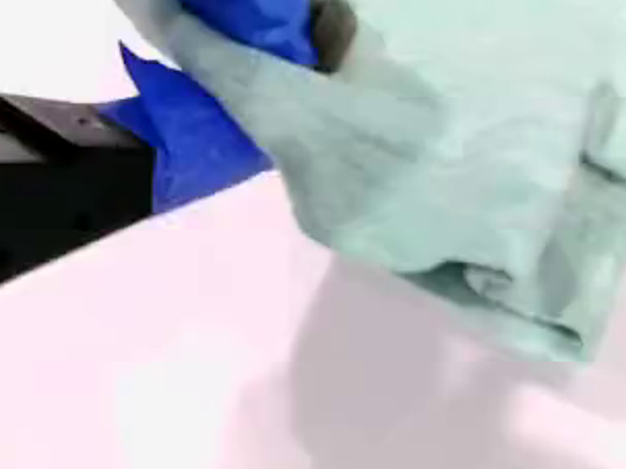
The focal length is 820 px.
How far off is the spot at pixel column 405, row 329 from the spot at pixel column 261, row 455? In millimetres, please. 45 mm
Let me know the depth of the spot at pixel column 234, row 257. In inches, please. 7.2 in
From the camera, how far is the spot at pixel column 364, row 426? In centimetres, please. 16.5 cm
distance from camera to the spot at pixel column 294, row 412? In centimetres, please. 17.4 cm
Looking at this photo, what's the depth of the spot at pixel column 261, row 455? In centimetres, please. 17.8 cm
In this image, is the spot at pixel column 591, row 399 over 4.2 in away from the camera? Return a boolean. True
